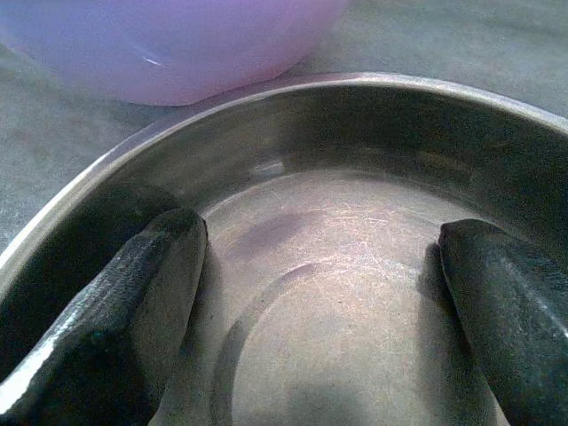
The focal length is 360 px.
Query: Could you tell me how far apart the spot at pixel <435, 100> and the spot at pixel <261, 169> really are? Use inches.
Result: about 2.1 inches
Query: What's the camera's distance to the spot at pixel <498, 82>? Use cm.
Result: about 13.0 centimetres
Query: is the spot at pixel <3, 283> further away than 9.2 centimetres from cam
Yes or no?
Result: no
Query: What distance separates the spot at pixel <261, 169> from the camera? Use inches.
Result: about 4.3 inches
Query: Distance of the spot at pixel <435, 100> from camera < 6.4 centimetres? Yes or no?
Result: no
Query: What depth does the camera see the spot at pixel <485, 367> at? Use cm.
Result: about 7.1 centimetres
